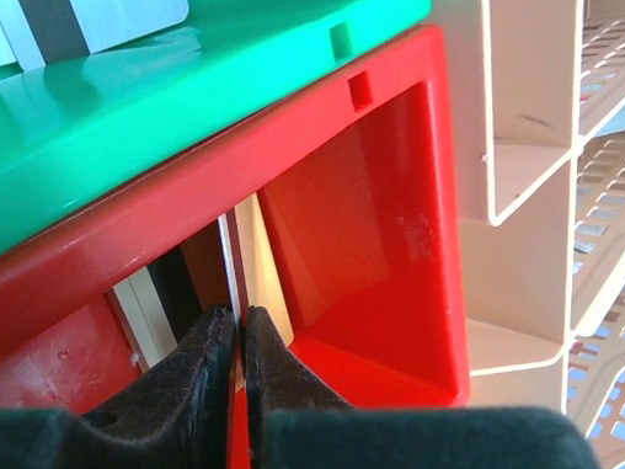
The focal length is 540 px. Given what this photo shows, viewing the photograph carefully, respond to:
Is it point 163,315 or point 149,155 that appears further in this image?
point 163,315

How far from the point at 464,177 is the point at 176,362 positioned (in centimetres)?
8.9

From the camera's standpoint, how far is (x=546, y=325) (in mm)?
219

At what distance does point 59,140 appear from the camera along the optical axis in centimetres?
6.5

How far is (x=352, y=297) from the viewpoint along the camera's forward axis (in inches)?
7.06

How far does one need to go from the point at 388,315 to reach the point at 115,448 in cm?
13.9

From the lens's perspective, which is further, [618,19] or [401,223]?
[618,19]

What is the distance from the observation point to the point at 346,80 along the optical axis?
0.102 meters

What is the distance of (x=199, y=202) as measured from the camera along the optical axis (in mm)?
81

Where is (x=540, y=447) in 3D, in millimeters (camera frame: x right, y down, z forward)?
(14, 13, 33)

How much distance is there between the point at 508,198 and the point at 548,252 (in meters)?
0.058

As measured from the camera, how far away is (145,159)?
75 mm

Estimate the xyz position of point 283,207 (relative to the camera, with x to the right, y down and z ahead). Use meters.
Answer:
(-0.010, -0.009, 0.178)

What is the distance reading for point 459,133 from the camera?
139 millimetres

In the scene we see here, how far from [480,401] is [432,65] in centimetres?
18.6

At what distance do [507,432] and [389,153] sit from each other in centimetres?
11.2

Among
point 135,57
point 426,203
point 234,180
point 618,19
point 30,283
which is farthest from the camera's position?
point 618,19

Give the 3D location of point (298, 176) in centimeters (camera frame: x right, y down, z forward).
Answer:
(-0.5, -1.8, 16.6)

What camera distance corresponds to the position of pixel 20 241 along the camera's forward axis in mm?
63

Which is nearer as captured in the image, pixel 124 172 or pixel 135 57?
pixel 124 172

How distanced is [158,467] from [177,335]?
0.115 m

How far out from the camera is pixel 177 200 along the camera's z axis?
0.254ft

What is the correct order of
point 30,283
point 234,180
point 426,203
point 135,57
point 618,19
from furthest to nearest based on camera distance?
point 618,19 > point 426,203 > point 135,57 > point 234,180 > point 30,283
